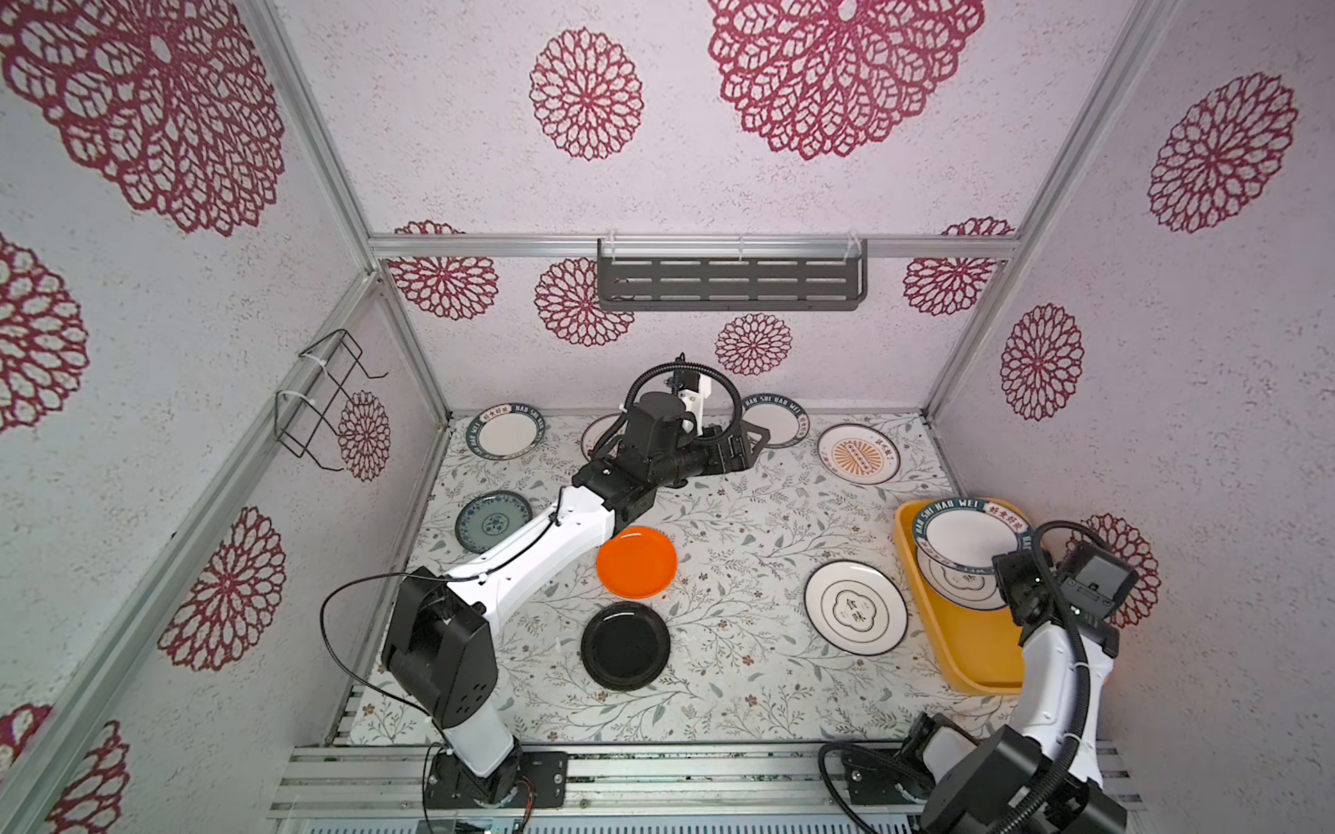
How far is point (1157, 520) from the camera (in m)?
0.719
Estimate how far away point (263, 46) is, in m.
0.714
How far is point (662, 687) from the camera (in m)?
0.846
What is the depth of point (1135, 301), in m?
0.749
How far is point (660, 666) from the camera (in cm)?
84.8
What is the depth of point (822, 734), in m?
0.798
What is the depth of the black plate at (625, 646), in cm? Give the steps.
Physical size ≈ 14.9 cm
Endpoints: (580, 646), (670, 646)
Apparent size = 670 − 580 = 90 px
Focal length ≈ 520 px
Depth = focal length × physical size / apparent size = 520 × 14.9 / 90 = 86.1 cm
